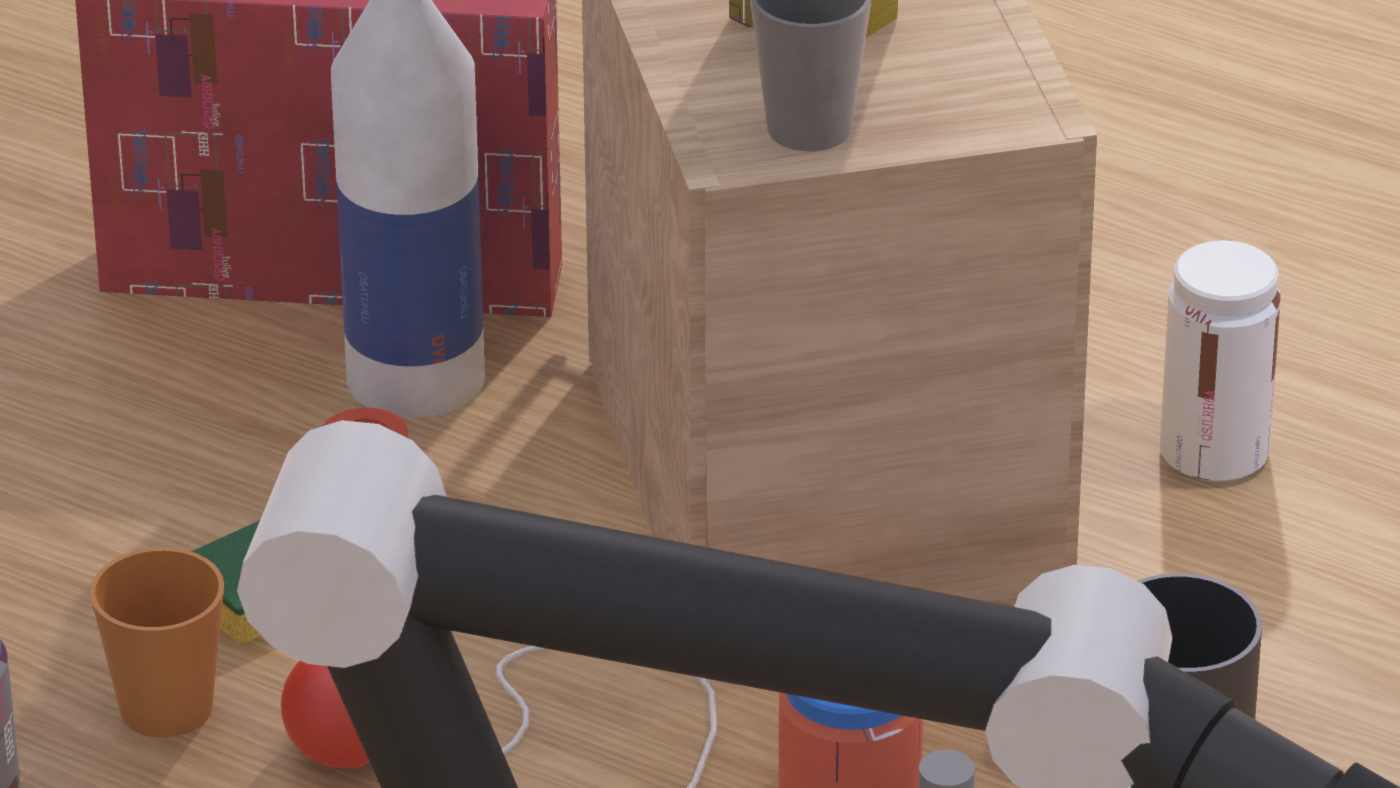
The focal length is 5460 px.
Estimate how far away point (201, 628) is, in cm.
313.8
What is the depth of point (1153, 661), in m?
2.670
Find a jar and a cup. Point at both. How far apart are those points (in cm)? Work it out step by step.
Jar: at (1220, 361), depth ≈ 331.8 cm
Cup: at (810, 68), depth ≈ 305.1 cm
Gap across the image ≈ 30.2 cm
Depth gap = 331.8 - 305.1 = 26.7 cm
Straight-line distance = sqrt(gap across the image^2 + depth gap^2) = sqrt(30.2^2 + 26.7^2) = 40.3 cm
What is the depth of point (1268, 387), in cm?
334.8
